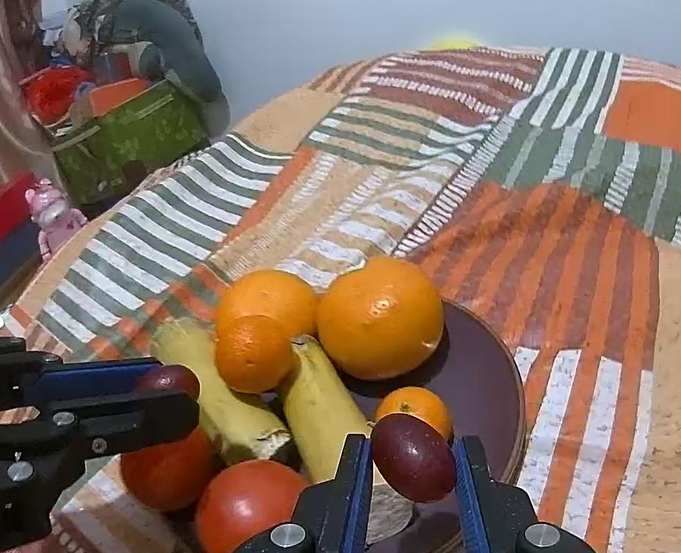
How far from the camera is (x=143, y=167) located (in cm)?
115.3

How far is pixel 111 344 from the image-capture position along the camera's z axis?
30.4 cm

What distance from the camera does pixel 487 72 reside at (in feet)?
1.691

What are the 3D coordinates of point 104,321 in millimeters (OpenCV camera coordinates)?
(-215, 33, 366)

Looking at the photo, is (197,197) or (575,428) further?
(197,197)

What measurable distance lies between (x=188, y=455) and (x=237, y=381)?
1.62 inches

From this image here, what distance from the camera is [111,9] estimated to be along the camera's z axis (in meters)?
1.275

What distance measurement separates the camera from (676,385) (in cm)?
17.7

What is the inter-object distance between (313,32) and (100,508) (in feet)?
4.744

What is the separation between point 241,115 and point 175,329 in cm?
156.2

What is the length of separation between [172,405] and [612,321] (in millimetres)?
225

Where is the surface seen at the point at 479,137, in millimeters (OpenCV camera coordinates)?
(131, -140, 412)

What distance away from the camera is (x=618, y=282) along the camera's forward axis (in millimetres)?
246

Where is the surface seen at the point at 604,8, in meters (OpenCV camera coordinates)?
(0.662, -0.765, 0.906)

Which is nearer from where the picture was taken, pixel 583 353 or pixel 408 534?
pixel 408 534

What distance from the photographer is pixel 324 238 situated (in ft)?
1.103

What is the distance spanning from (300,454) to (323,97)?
0.461 metres

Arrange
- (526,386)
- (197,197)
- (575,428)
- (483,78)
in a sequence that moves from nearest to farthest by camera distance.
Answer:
(575,428) < (526,386) < (197,197) < (483,78)

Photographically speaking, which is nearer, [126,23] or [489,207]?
[489,207]

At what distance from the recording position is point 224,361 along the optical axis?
7.88 inches

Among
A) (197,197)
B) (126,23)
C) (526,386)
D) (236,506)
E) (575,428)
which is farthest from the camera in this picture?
(126,23)

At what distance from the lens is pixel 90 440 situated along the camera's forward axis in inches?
4.24

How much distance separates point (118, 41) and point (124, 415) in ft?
5.579
